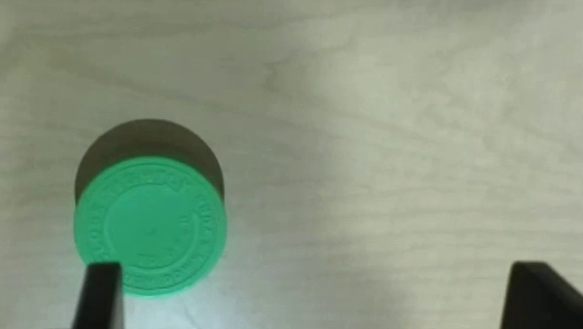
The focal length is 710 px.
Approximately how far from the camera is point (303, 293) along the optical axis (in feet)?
1.16

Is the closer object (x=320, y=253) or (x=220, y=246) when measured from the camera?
(x=220, y=246)

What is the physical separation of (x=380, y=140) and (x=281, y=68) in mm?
57

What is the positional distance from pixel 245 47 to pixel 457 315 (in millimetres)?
174

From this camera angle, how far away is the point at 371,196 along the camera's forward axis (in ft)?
1.13

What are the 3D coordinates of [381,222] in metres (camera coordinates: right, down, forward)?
(0.042, 0.028, 0.349)

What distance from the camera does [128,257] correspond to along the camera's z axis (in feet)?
1.01

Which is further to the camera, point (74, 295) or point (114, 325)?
point (74, 295)

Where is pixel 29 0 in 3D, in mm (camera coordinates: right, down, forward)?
(-111, -69, 292)

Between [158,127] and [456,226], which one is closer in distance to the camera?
[158,127]

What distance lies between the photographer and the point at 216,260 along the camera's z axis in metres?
0.32

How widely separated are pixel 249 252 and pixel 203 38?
0.10 m

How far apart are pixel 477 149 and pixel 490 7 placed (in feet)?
0.21

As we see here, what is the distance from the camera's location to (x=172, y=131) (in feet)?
1.04

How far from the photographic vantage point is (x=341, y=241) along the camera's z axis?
0.35 metres

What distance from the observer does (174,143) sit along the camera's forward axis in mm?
320

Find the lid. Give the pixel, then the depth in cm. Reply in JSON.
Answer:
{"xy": [150, 225], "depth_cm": 30.6}

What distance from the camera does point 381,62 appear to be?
0.33 meters
